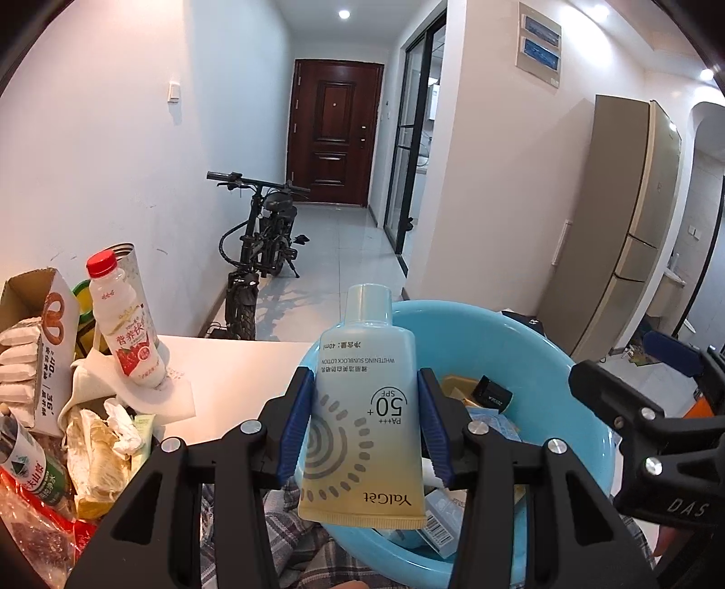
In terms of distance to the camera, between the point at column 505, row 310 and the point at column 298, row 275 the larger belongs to the point at column 298, row 275.
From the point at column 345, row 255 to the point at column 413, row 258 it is 0.86 m.
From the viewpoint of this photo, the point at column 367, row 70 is 2.72 m away.
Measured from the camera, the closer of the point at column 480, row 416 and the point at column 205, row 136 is the point at column 480, row 416.
